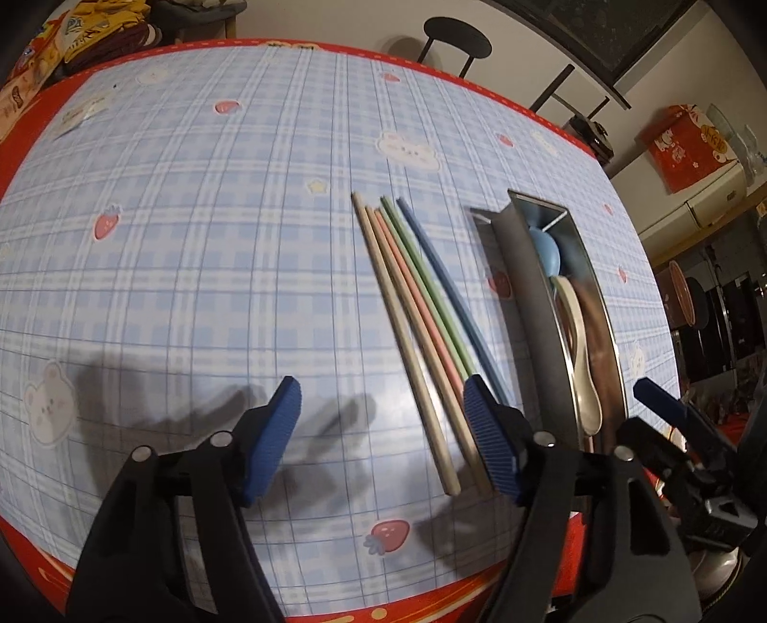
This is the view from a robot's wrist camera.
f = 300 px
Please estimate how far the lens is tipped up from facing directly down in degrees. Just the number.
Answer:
27
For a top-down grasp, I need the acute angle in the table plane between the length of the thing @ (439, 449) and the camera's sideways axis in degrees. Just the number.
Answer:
71
